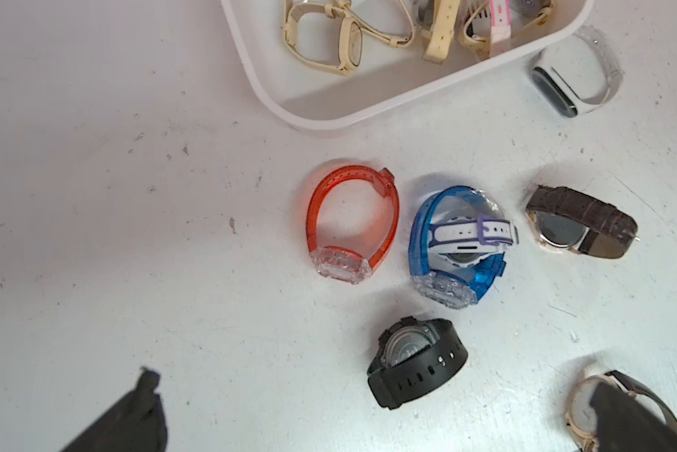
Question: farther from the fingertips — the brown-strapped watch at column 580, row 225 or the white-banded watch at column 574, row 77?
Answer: The white-banded watch.

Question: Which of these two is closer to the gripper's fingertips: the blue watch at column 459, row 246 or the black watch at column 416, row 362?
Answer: The black watch.

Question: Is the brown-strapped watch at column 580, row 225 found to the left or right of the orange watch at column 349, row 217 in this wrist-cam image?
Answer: Right.

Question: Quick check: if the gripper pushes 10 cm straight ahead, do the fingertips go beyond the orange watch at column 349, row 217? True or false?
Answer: False.

